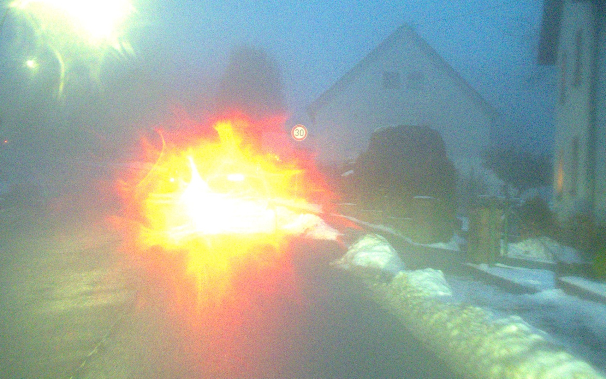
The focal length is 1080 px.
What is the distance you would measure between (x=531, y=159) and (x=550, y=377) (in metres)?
40.1

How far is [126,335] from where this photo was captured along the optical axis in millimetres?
9881

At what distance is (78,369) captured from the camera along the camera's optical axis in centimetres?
830

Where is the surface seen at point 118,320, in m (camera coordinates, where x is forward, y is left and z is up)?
(10.96, 1.85, -1.35)

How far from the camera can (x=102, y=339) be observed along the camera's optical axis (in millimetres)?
9673

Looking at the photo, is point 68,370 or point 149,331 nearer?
point 68,370

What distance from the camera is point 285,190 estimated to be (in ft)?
66.0

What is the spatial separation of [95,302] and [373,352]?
14.0ft

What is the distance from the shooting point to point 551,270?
56.6 ft

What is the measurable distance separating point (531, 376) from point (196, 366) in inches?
107

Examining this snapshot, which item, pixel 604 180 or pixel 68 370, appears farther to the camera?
pixel 604 180

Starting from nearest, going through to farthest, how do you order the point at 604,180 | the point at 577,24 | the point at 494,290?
the point at 494,290 → the point at 604,180 → the point at 577,24

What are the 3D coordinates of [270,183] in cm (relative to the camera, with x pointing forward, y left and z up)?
(2010, 58, 4)

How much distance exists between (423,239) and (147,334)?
44.1ft

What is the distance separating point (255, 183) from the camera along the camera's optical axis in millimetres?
20088

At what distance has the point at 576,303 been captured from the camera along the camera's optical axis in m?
12.7

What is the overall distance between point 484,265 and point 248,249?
14.8 feet

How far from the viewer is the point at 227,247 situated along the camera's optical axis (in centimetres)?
2002

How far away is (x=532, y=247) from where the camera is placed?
17.9 m

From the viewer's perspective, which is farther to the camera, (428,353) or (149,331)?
(149,331)

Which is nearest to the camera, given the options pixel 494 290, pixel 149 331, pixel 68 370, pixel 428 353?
pixel 68 370

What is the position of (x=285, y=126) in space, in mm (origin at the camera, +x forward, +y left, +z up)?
(39715, 554, 2174)

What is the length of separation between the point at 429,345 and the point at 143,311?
3595 millimetres
